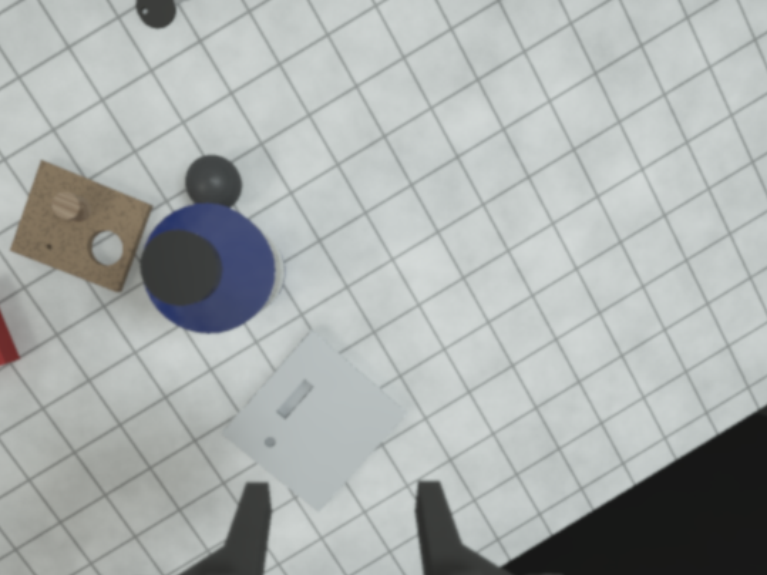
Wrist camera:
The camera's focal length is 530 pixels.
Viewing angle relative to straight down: 8°
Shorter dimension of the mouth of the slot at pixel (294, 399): 10mm
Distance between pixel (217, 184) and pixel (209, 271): 172mm
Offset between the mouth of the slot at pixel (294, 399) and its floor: 10mm
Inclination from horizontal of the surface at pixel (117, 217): 0°
